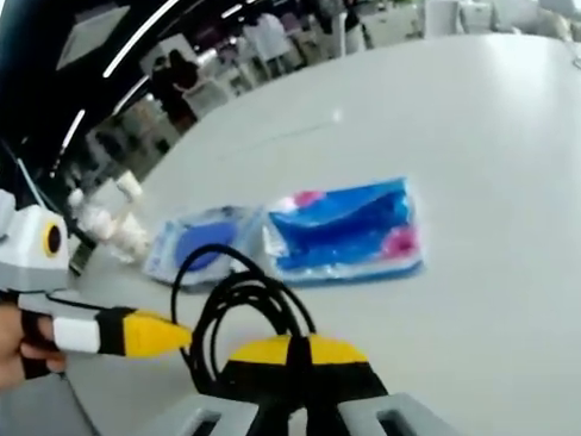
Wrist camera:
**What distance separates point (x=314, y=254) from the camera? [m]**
0.226

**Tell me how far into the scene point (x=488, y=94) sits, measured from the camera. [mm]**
279

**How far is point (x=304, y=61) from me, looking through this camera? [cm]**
301.4

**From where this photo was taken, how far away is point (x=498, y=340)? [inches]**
4.2

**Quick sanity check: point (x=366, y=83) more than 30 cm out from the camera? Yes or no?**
yes

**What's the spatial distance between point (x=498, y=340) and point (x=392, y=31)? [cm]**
323.4

